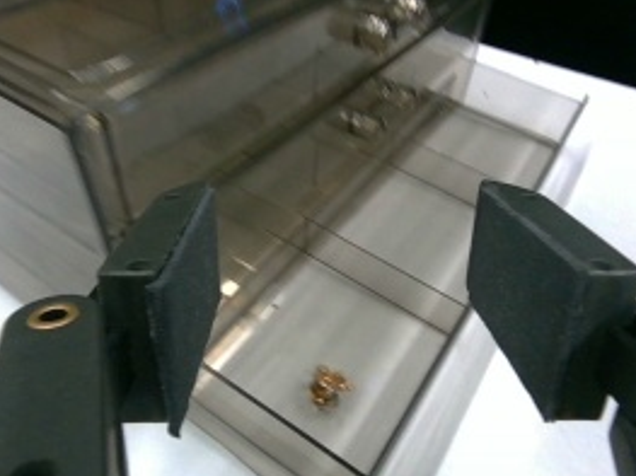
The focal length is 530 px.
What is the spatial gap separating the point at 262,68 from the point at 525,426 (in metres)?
0.134

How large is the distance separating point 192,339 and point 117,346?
15 mm

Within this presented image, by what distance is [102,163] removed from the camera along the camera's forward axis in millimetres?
101

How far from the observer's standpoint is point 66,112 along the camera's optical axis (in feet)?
0.305

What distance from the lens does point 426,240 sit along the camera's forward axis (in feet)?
0.728

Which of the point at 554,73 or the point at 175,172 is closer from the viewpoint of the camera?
the point at 175,172

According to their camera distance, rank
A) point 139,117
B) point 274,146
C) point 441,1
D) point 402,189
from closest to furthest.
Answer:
point 139,117 → point 274,146 → point 441,1 → point 402,189

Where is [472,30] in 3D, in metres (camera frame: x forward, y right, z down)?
(0.259, 0.076, -0.102)

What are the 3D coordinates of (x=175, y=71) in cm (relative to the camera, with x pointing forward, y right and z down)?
(10.9, -3.0, -3.5)

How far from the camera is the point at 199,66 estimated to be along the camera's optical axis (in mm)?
113

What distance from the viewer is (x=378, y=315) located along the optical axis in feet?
0.631

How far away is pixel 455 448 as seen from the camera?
16.0cm

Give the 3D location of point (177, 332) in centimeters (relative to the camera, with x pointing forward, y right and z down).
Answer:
(7.3, -2.0, 1.3)

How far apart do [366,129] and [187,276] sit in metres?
0.123

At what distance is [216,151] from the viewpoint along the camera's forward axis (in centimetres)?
13.1

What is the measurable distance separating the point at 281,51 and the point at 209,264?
0.226 ft

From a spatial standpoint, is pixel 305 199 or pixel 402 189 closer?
pixel 305 199

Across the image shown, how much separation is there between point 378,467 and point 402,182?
14.9 cm

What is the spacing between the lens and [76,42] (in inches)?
7.99

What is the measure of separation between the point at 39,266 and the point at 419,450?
0.124 m

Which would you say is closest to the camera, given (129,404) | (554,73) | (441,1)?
(129,404)

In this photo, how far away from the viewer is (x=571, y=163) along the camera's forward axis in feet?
0.888

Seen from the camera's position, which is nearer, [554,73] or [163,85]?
[163,85]
